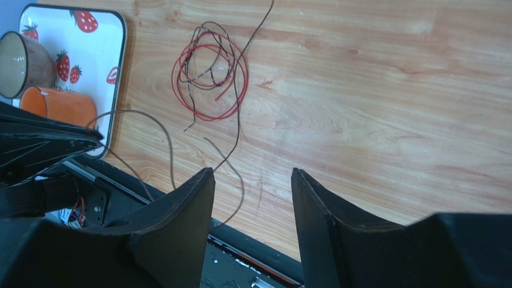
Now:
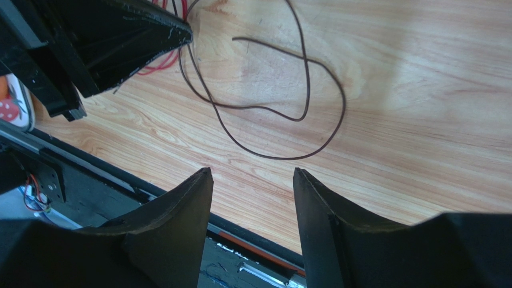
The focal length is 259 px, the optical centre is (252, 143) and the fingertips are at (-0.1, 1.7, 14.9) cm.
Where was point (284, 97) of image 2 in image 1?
[301, 139]
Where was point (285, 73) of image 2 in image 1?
[302, 124]
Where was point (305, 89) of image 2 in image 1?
[314, 134]
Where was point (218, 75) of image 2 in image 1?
[259, 123]
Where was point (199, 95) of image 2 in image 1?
[245, 136]
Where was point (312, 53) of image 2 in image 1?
[319, 113]
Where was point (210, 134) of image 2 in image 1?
[247, 164]
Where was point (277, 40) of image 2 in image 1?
[299, 105]
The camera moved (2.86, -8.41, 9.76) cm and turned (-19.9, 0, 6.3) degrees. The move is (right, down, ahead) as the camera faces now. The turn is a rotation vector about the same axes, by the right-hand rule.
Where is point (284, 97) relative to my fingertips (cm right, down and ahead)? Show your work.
In image 1: (301, 139)
Lens distortion: small
With the camera's turn undone = (301, 139) rotated by (19.9, 0, -6.3) degrees = (299, 39)
Disparity in y = 39 - 97 = -58 px
Pixels from centre = 39 - 143 = -104 px
Depth = (focal length * move down - pixels from centre * move ahead) / disparity = (259 * (-8.41) - (-104) * 9.76) / (-58) = (-2178.19 - (-1015.04)) / (-58) = -1163.15 / (-58) = 20.1 cm
Right of the camera = (x - centre x) * depth / focal length = (284 - 252) * 20.1 / 259 = 2.5 cm
Down from the camera = (y - centre y) * depth / focal length = (97 - 143) * 20.1 / 259 = -3.6 cm
From the fingertips = (right, down, depth) - fingertips = (2.5, -3.6, 20.1) - (-0.1, 1.7, 14.9) = (2.6, -5.3, 5.2) cm
Between the fingers? no
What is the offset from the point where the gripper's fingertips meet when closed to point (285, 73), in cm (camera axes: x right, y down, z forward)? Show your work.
In image 1: (302, 124)
Lens distortion: small
With the camera's turn undone = (302, 124) rotated by (19.9, 0, -6.3) degrees = (299, 21)
Disparity in y = 21 - 73 = -52 px
Pixels from centre = 21 - 143 = -122 px
Depth = (focal length * move down - pixels from centre * move ahead) / disparity = (259 * (-8.41) - (-122) * 9.76) / (-52) = (-2178.19 - (-1190.72)) / (-52) = -987.47 / (-52) = 19.0 cm
Right of the camera = (x - centre x) * depth / focal length = (285 - 252) * 19.0 / 259 = 2.4 cm
Down from the camera = (y - centre y) * depth / focal length = (73 - 143) * 19.0 / 259 = -5.1 cm
From the fingertips = (right, down, depth) - fingertips = (2.4, -5.1, 19.0) - (-0.1, 1.7, 14.9) = (2.5, -6.8, 4.1) cm
Between the fingers? no
